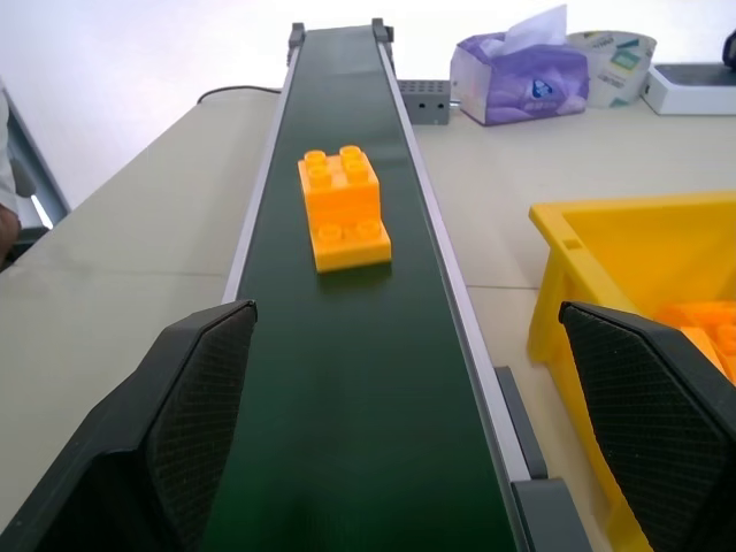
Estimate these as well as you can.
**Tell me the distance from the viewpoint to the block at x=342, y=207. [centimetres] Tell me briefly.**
19.0 centimeters, roughly.

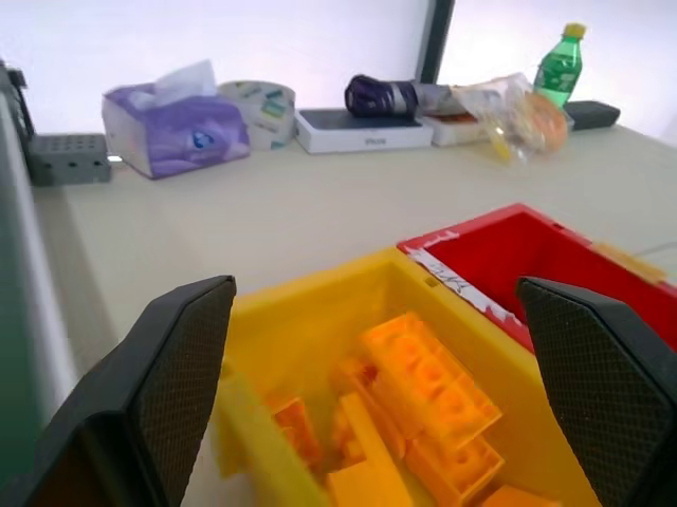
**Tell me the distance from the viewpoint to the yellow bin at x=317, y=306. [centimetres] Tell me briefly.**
20.3 centimeters, roughly.

